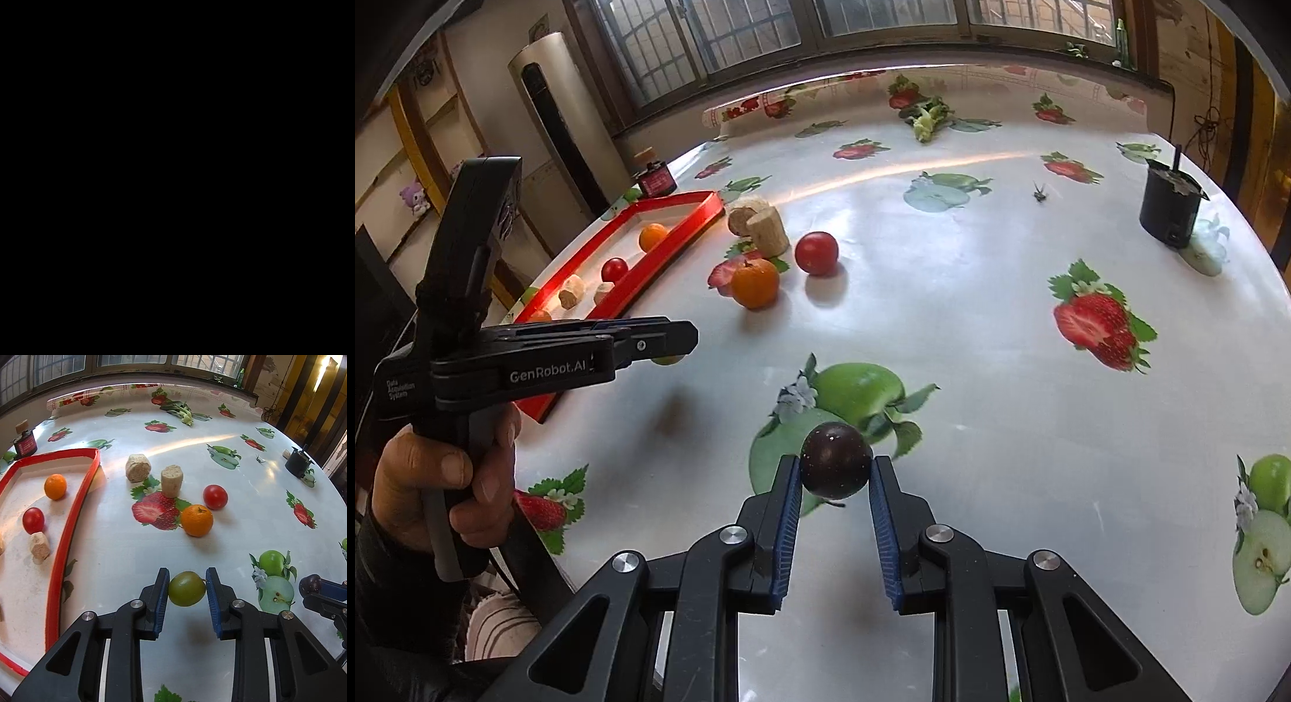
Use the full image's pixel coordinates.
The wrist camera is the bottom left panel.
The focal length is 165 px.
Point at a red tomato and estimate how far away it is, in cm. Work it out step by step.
Position in the image: (215, 497)
Endpoints: (215, 484), (215, 510)
Span in pixels = 510 − 484 = 26 px
Actual span ≈ 3.3 cm
Depth = focal length × actual span ÷ span in pixels = 165 × 3.3 ÷ 26 = 20.9 cm
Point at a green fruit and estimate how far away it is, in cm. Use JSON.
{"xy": [186, 589], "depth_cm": 10.9}
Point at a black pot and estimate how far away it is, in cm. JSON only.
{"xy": [298, 461], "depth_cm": 31.8}
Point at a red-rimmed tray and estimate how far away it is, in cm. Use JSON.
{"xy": [70, 520], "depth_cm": 13.6}
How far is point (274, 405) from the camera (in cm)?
100.8
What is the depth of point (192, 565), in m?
0.16
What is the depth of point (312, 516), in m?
0.27
